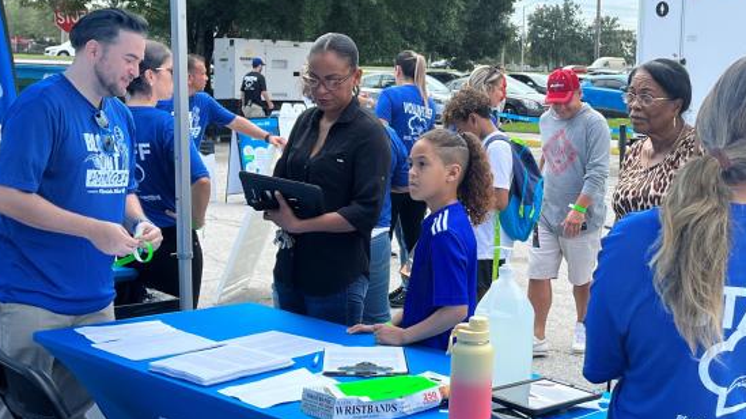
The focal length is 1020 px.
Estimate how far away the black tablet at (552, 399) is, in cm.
260.0
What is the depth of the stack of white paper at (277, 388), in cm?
274.2
